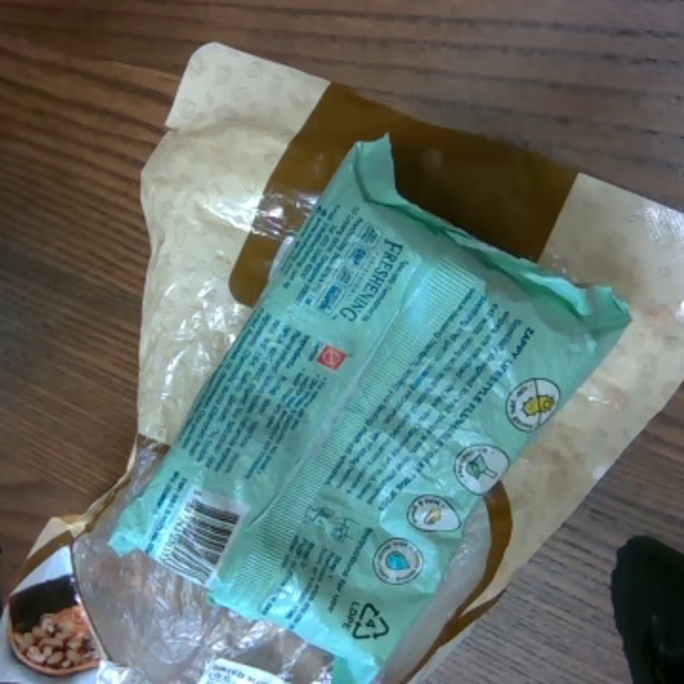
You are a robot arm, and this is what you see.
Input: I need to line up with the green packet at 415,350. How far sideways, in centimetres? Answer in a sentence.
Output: With respect to the gripper tips, the lateral displacement of the green packet at 415,350 is 2.1 centimetres right.
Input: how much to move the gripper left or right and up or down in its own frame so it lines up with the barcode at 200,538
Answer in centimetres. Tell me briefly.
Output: You'd move 2.9 centimetres left and 3.6 centimetres down.
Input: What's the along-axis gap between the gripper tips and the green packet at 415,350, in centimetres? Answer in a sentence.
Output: Along where the gripper points, the separation between its tips and the green packet at 415,350 is 5.2 centimetres.
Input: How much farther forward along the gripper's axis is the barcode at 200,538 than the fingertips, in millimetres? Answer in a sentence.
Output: Only counting the approach direction, the barcode at 200,538 is forward of the fingertip plane by 45 millimetres.
